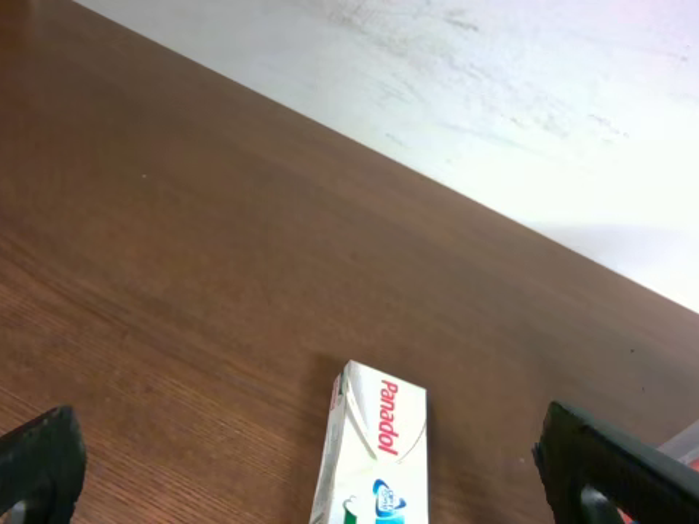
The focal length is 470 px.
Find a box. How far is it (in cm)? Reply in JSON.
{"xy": [370, 489], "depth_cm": 22.3}
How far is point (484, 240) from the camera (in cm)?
52.8
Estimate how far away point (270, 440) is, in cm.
25.5
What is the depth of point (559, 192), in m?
0.566
